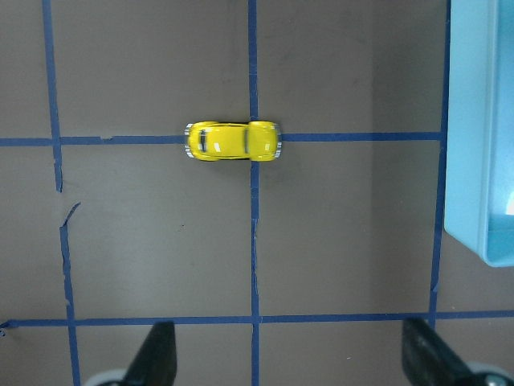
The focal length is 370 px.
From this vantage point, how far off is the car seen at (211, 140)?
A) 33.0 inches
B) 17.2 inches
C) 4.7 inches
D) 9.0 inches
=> B
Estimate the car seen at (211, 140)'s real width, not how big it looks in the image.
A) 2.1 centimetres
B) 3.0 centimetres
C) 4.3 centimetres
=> C
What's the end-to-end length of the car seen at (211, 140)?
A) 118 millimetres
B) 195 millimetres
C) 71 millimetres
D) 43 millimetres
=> A
